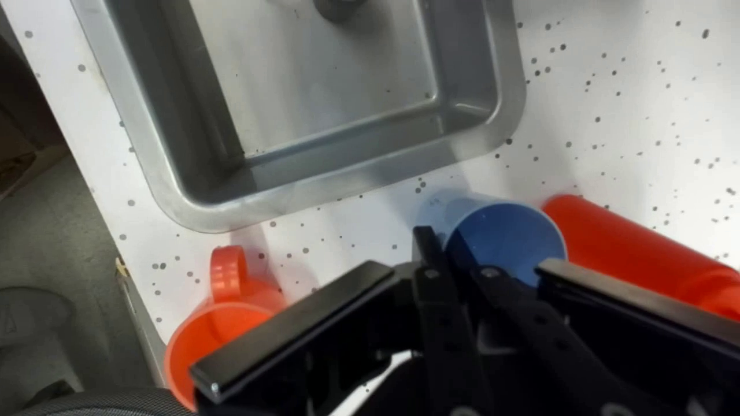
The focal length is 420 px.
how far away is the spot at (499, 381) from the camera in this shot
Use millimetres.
about 87 millimetres
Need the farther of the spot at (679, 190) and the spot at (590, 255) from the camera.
the spot at (679, 190)
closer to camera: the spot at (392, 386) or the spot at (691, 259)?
the spot at (392, 386)
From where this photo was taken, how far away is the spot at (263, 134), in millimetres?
about 262 millimetres
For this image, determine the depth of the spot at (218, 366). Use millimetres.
about 89 millimetres
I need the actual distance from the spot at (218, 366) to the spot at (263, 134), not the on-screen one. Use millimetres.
about 193 millimetres
